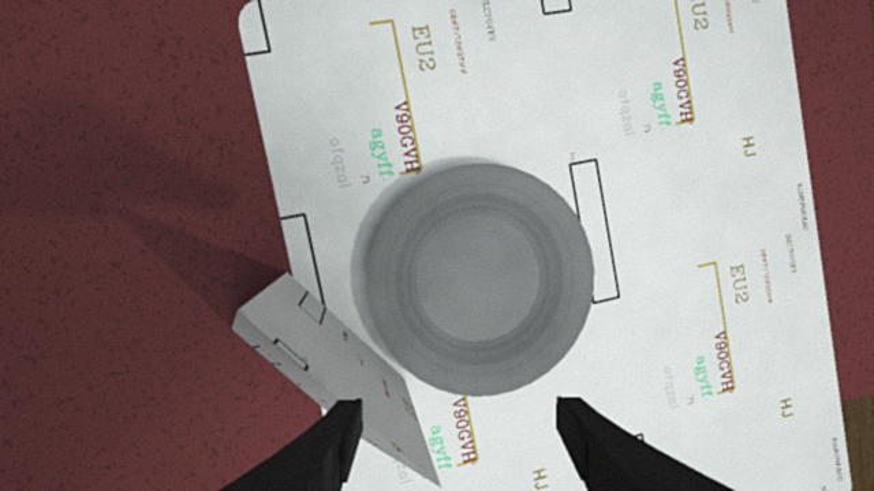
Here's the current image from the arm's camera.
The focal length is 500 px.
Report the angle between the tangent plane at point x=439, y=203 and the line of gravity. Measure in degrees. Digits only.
63
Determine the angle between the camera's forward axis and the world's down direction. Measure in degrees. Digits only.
10
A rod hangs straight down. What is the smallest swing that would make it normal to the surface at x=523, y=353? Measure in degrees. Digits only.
28
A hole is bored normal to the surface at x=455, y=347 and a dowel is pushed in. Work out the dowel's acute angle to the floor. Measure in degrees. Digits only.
65
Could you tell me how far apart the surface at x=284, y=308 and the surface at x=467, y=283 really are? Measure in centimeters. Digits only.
16
